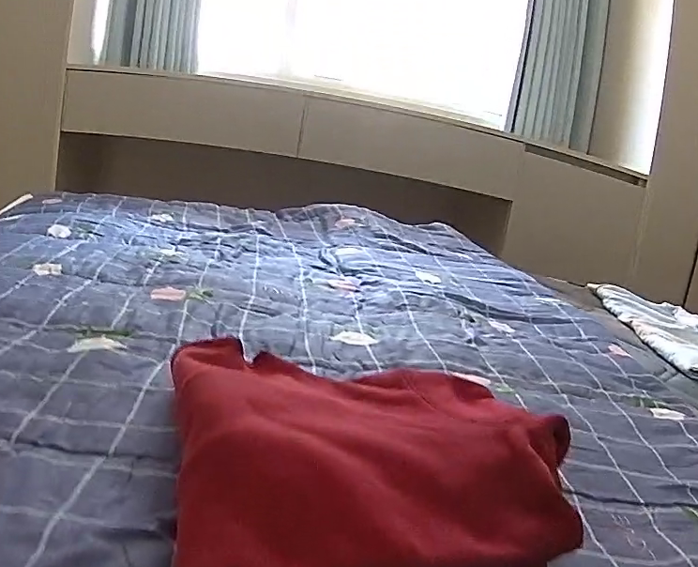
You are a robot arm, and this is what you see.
What distance is the spot at (629, 269) from the camera at? No need to be exact. Reply in plain English.
=> The distance between the camera and the spot at (629, 269) comes out to 89 in.
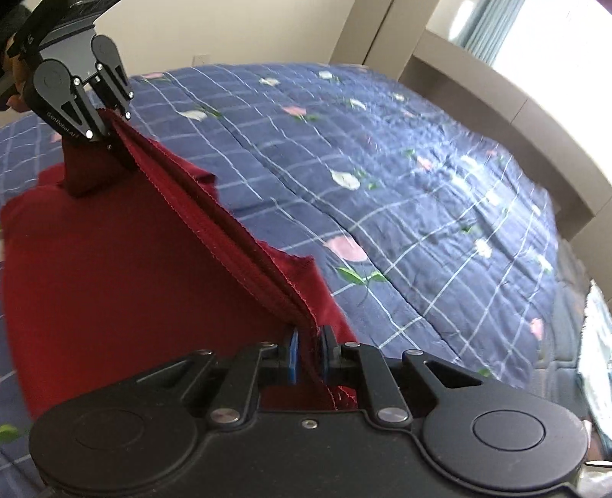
What distance is the spot at (318, 284) from the camera at? No need to be exact. Reply in plain English.
=> The distance between the camera and the spot at (318, 284) comes out to 10 in.
